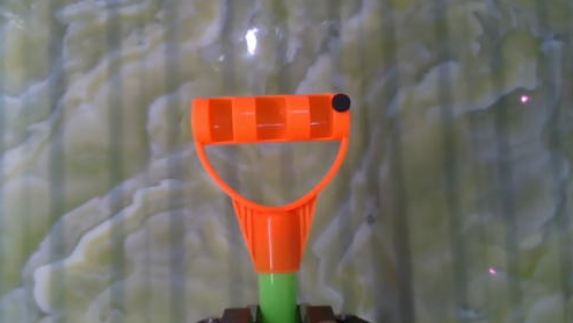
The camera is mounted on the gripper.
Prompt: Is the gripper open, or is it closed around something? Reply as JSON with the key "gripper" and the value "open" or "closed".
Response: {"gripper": "closed"}

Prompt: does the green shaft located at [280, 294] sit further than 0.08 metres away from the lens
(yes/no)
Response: Yes

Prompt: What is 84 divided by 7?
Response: 84 divided by 7 is 12.

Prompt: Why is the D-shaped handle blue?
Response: It isn't blue; it's orange.

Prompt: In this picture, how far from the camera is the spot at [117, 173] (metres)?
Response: It's 0.367 metres away.

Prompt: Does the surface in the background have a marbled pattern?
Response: Yes, it does.

